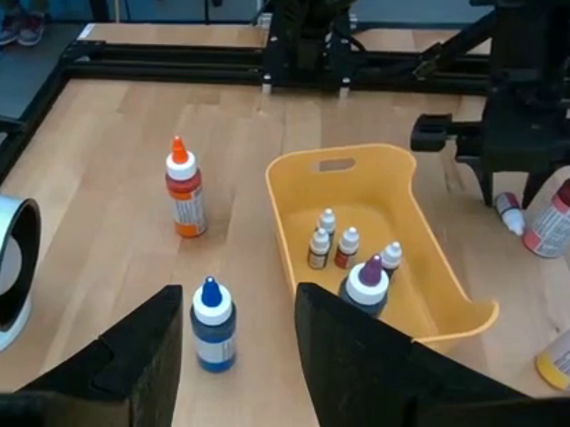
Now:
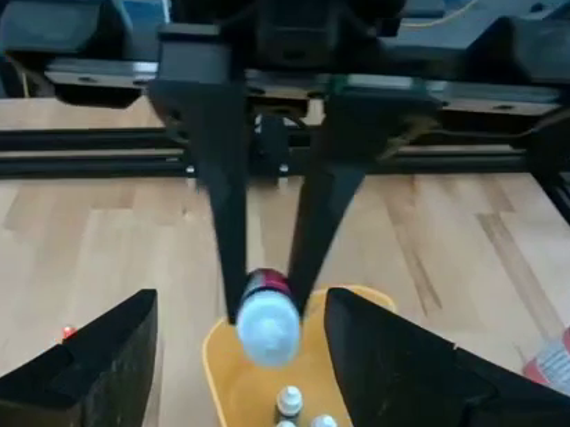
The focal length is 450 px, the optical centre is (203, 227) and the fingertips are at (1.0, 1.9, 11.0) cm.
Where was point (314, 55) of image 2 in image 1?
out of view
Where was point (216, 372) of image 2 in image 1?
[277, 193]
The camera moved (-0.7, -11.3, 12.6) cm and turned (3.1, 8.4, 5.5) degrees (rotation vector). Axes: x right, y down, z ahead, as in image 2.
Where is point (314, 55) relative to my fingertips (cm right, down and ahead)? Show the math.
In image 1: out of view, so can't triangulate
Depth by eye ~ 13.7 cm
Right of the camera = (x - centre x) * depth / focal length = (314 - 203) * 13.7 / 450 = 3.4 cm
Down from the camera = (y - centre y) * depth / focal length = (55 - 227) * 13.7 / 450 = -5.2 cm
From the fingertips = (right, down, depth) - fingertips = (3.4, -5.2, 13.7) - (1.0, 1.9, 11.0) = (2.4, -7.1, 2.7) cm
Between the fingers? no
